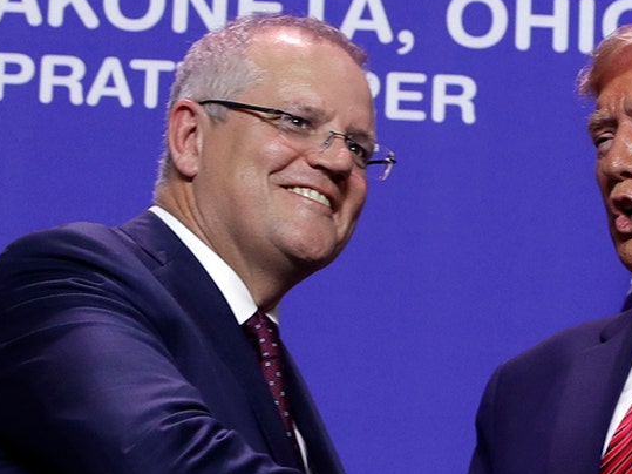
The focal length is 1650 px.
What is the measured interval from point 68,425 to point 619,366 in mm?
1026

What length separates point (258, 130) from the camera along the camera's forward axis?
278 cm

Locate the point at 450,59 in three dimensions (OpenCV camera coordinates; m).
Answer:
(0.34, -0.45, 4.14)

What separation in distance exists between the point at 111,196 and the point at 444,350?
0.90 meters

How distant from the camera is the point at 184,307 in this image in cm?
252

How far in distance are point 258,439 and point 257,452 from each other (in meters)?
0.18

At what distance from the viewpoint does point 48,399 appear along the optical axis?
221 cm

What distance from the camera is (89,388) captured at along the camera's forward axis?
218cm

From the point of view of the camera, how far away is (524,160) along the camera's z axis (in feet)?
13.5

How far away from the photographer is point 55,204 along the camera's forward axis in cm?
410

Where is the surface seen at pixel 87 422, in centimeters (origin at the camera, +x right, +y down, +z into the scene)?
(-30, 24, 215)

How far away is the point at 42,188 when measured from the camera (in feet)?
13.4

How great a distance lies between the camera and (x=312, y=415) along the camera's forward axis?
8.93 feet

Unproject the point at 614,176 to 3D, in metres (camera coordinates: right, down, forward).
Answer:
(0.51, -0.10, 2.81)

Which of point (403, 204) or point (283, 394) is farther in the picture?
point (403, 204)

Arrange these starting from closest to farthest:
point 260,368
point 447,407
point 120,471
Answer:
point 120,471 → point 260,368 → point 447,407

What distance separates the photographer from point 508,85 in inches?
163

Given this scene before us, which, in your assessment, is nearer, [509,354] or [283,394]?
[283,394]

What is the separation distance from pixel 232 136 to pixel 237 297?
284mm

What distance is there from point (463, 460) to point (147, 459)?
1.99m

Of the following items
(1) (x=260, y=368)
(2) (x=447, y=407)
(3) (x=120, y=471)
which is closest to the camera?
(3) (x=120, y=471)

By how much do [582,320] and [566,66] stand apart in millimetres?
643

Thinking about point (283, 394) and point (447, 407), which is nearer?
point (283, 394)
